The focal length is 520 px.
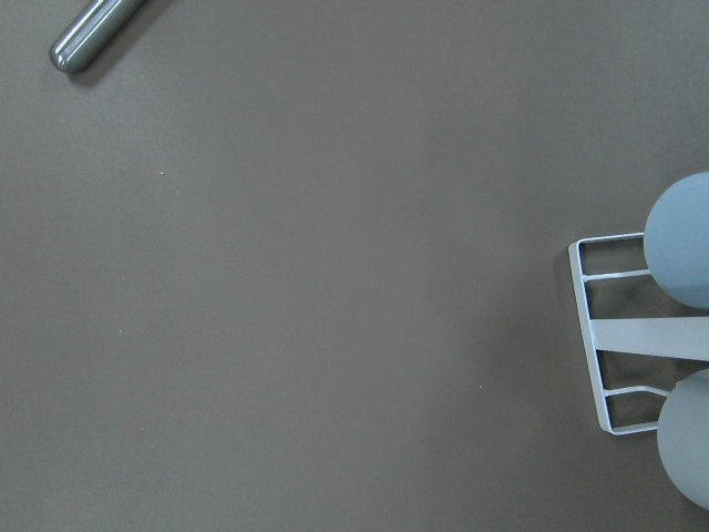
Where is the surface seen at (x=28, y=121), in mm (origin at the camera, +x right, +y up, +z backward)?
(-253, 114, -397)

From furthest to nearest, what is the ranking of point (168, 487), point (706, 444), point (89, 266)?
1. point (89, 266)
2. point (168, 487)
3. point (706, 444)

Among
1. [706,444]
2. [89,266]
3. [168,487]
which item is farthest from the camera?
[89,266]

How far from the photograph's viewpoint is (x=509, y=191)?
14.85 inches

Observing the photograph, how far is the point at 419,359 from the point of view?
1.185 ft

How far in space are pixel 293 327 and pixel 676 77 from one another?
1.109ft

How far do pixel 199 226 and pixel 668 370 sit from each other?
0.352 metres

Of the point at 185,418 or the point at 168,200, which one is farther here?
the point at 168,200

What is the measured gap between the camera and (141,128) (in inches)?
15.41

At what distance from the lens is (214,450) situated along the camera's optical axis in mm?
354

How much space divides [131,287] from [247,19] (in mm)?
223

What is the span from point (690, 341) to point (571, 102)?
20.1 cm

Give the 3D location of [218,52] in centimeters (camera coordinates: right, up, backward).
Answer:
(-10.5, 16.6, -39.6)

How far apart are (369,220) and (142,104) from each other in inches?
7.69

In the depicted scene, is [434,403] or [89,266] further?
[89,266]

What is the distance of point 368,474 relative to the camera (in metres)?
0.349

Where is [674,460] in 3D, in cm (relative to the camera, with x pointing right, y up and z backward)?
(17.3, -10.4, -27.8)

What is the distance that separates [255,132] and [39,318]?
207mm

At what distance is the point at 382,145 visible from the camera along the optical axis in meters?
0.383

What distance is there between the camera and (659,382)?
36.1cm

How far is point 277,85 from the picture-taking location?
39.2 cm

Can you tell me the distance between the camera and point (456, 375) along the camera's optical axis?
1.176 feet

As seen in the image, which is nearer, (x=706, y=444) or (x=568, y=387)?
(x=706, y=444)
